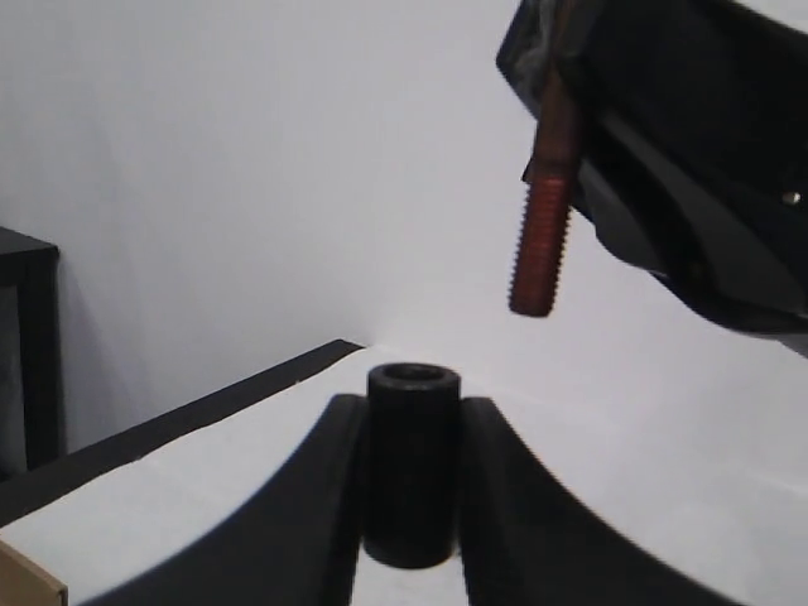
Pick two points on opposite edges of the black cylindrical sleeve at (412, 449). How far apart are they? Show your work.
Real span ≈ 3.5 cm
Edge pixels: (409, 569), (415, 364)
Span in pixels = √((415 − 409)² + (569 − 364)²) = 205 px
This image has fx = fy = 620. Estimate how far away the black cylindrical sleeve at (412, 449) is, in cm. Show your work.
Distance = focal length × real span ÷ span in pixels = 620 × 3.5 ÷ 205 = 10.6 cm
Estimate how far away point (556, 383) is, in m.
0.79
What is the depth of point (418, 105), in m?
0.80
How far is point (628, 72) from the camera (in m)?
0.10
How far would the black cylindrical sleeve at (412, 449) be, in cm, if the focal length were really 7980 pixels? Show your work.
Distance = focal length × real span ÷ span in pixels = 7980 × 3.5 ÷ 205 = 136.2 cm
